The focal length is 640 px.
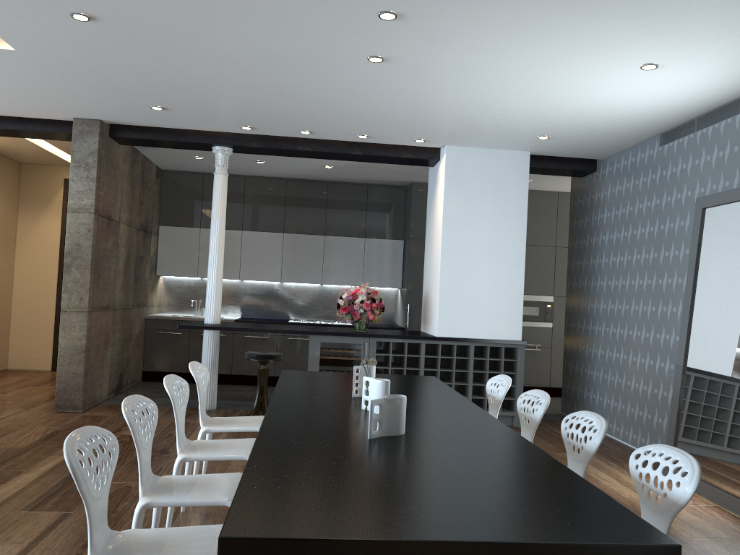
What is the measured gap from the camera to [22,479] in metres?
4.26

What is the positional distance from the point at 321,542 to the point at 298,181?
26.7 feet

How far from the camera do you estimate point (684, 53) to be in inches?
162

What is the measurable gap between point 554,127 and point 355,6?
2937mm

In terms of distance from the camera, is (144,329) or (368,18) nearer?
(368,18)

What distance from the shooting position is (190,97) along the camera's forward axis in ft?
18.5

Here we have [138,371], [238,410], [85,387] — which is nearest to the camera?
[85,387]

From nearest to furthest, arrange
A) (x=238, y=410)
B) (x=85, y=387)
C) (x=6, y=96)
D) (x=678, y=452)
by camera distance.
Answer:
(x=678, y=452) → (x=6, y=96) → (x=85, y=387) → (x=238, y=410)

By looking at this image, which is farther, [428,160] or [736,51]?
[428,160]

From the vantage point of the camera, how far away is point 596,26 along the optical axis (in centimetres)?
378

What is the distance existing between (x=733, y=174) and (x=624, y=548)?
4162 millimetres

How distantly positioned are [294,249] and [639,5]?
6.52 meters

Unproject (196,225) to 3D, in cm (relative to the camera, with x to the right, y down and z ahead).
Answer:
(-251, -76, 927)

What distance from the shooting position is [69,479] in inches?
170

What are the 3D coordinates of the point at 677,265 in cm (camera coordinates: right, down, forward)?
(269, -10, 561)

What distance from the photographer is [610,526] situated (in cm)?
180

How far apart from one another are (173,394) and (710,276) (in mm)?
4092

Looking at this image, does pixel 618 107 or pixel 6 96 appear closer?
pixel 618 107

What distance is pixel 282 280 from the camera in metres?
9.37

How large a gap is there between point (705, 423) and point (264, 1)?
168 inches

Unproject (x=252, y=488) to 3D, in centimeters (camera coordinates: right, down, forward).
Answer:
(-36, 65, 197)

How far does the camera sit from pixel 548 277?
30.5 ft

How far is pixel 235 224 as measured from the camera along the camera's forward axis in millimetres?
9320
